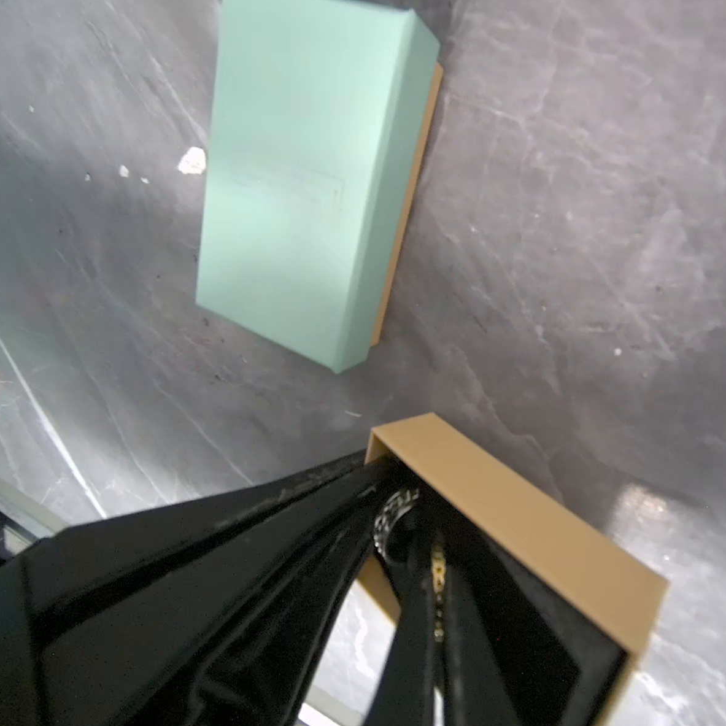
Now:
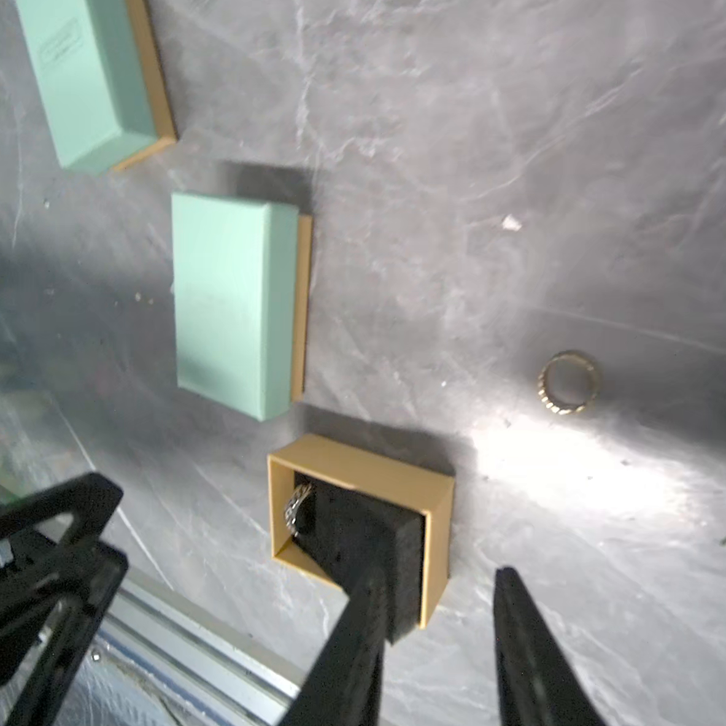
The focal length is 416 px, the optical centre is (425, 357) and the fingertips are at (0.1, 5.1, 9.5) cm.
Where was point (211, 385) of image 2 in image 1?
[251, 308]
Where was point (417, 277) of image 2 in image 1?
[610, 186]
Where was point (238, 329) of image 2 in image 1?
[321, 223]
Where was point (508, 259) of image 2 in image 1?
out of view
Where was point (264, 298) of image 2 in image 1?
[377, 174]
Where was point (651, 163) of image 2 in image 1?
out of view
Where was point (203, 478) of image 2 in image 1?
[202, 437]
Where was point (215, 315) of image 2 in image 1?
[280, 199]
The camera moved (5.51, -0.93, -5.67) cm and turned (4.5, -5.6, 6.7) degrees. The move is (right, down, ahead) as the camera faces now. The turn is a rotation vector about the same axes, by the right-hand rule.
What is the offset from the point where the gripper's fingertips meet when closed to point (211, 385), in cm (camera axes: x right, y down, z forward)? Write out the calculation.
Same point in image 1: (251, 308)
Lens distortion: small
Without the rotation = (251, 308) rotated by (-4.5, 5.6, -6.7) degrees = (295, 359)
Shift in x = 295 - 211 = 84 px
Pixels from centre = 295 - 425 = -130 px
Depth = (focal length × move right - pixels from centre × move ahead) / shift = (416 × 5.51 - (-130) × (-5.67)) / 84 = (2292.16 - 737.1) / 84 = 1555.06 / 84 = 18.5 cm
Right of the camera = (x - centre x) × depth / focal length = (211 - 425) × 18.5 / 416 = -9.5 cm
Down from the camera = (y - centre y) × depth / focal length = (385 - 357) × 18.5 / 416 = 1.2 cm
Offset = (right, down, depth) - fingertips = (-9.5, 1.2, 18.5) - (0.1, 5.1, 9.5) = (-9.6, -3.9, 9.0) cm
Between the fingers? no
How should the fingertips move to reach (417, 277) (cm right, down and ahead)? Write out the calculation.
Same point in image 1: (610, 186)
Lens distortion: small
Without the rotation = (610, 186) rotated by (-4.5, 5.6, -6.7) degrees = (634, 193)
Shift in x = 634 - 417 = 217 px
Pixels from centre = 634 - 425 = 209 px
Depth = (focal length × move right - pixels from centre × move ahead) / shift = (416 × 5.51 - 209 × (-5.67)) / 217 = (2292.16 - (-1185.03)) / 217 = 3477.19 / 217 = 16.0 cm
Right of the camera ≈ -0.3 cm
Down from the camera ≈ -2.9 cm
Offset = (right, down, depth) - fingertips = (-0.3, -2.9, 16.0) - (0.1, 5.1, 9.5) = (-0.4, -8.0, 6.5) cm
Between the fingers? no
